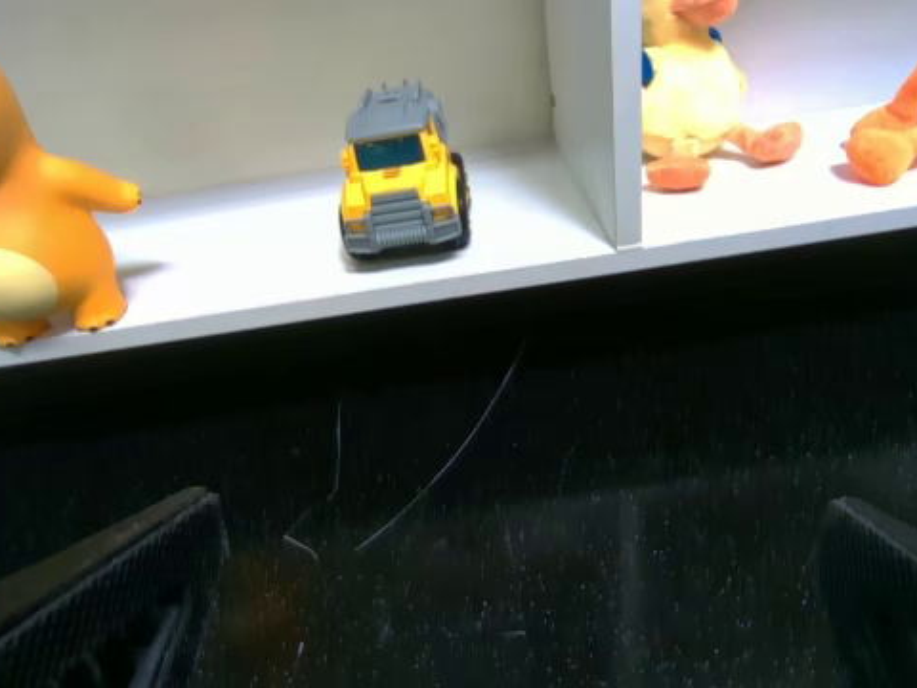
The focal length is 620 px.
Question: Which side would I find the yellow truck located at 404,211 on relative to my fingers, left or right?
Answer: In this image, the yellow truck located at 404,211 sits on the gripper's left.

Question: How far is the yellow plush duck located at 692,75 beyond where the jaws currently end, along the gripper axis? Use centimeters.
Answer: In the gripper's forward direction, the gap from the tips to the yellow plush duck located at 692,75 measures 30.7 cm.

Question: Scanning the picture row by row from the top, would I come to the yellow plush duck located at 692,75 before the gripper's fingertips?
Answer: Yes.

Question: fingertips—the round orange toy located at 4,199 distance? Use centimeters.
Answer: Right now, the round orange toy located at 4,199 is 28.0 cm from the gripper tips.

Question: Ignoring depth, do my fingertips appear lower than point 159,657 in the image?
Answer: No.

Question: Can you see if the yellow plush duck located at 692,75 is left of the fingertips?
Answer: No.

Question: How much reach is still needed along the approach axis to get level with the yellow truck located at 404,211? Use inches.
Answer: In the pointing direction, the distance still to close between the jaws and the yellow truck located at 404,211 is 8.5 in.

